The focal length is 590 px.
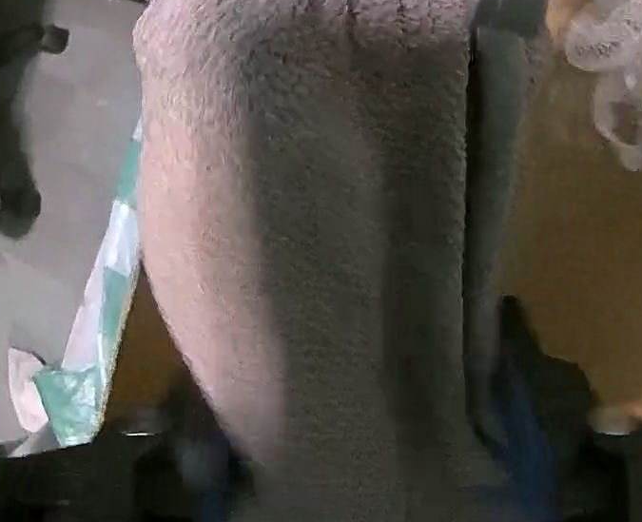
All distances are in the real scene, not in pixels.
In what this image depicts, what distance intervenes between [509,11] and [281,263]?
0.048 metres

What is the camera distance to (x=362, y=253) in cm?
8.5

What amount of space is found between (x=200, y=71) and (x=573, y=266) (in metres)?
0.202

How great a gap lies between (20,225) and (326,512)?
112.3 centimetres

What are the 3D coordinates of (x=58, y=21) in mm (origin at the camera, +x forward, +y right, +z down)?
(1081, -574, -482)

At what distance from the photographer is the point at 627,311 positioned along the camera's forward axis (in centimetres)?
22.7

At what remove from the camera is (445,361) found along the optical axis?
0.311 feet

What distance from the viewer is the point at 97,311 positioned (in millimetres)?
265

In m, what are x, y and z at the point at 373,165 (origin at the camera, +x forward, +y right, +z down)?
(0.081, 0.007, -0.013)

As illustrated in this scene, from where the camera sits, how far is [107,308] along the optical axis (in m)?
0.261

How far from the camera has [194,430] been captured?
89mm

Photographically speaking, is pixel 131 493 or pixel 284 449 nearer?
pixel 131 493

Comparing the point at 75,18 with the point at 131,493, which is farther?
the point at 75,18

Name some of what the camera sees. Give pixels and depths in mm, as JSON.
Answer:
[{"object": "brown cardboard box", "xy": [610, 241], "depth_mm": 229}, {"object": "grey fleece glove", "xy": [315, 127], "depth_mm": 77}]

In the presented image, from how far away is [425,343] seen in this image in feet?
0.303

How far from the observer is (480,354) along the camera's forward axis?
0.099 m

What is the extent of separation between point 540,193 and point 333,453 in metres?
0.179

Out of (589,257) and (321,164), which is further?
(589,257)
